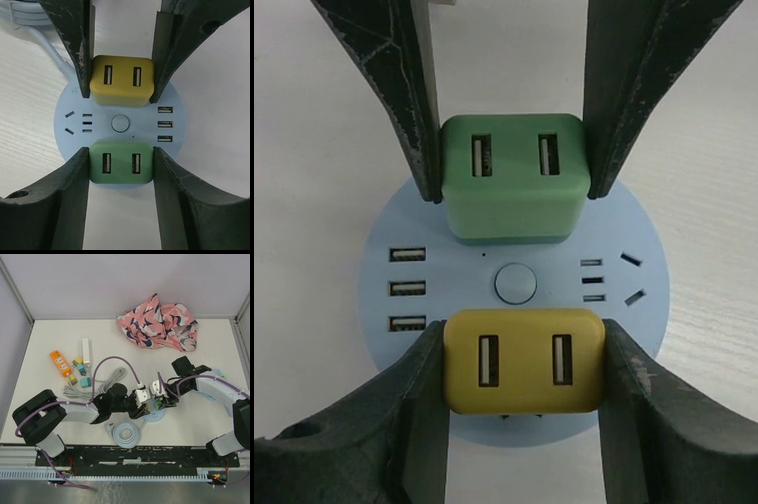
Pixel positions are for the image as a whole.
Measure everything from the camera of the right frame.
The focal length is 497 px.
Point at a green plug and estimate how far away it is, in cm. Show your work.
Pixel: (513, 175)
Endpoints: (442, 180), (589, 178)
Apparent span = sqrt((589 - 442)**2 + (180 - 178)**2) = 147 px
Real span ~ 3.9 cm
Depth = focal length * real span / apparent span = 497 * 3.9 / 147 = 13.2 cm
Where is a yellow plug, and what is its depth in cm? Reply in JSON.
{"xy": [524, 361], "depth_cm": 10.7}
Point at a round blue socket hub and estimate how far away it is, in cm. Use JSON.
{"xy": [638, 318], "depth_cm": 17.3}
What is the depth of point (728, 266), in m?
0.205
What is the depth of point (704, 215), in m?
0.210
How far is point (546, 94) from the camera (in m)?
0.225
